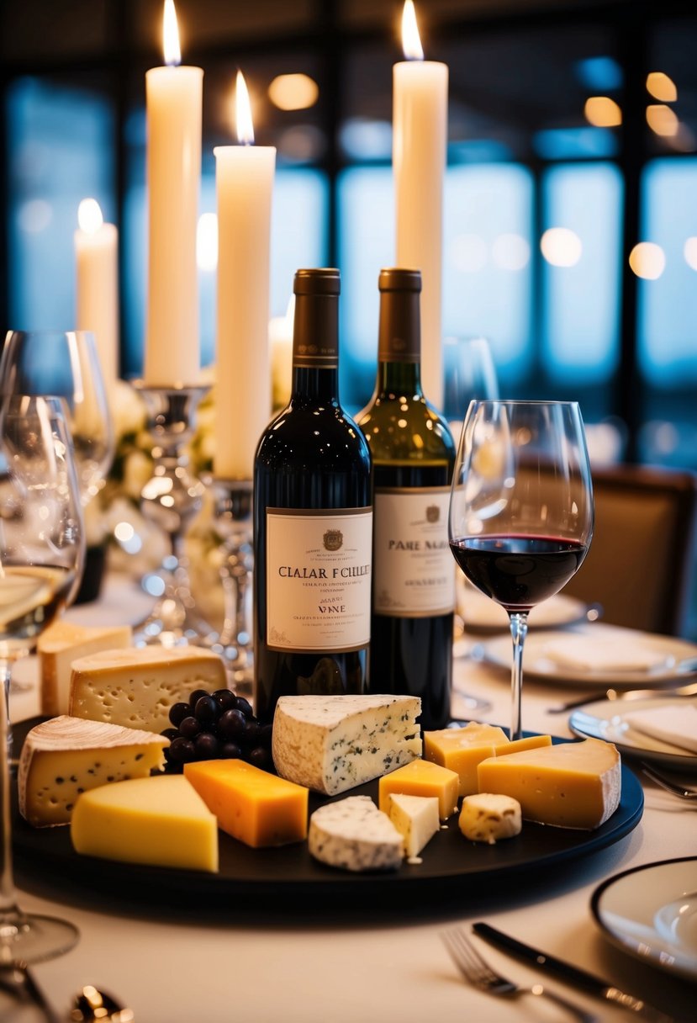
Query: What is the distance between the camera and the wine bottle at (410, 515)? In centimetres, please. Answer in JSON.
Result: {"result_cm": 107.1}
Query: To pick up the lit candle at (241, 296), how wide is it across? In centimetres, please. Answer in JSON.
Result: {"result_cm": 3.2}
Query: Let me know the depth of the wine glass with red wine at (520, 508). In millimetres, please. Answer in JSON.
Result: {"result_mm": 1055}
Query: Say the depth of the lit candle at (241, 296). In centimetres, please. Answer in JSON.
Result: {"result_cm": 121.1}
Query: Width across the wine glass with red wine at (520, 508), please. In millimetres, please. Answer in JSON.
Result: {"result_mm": 82}
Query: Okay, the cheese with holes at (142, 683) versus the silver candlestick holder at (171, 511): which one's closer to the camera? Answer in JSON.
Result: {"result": "cheese with holes"}
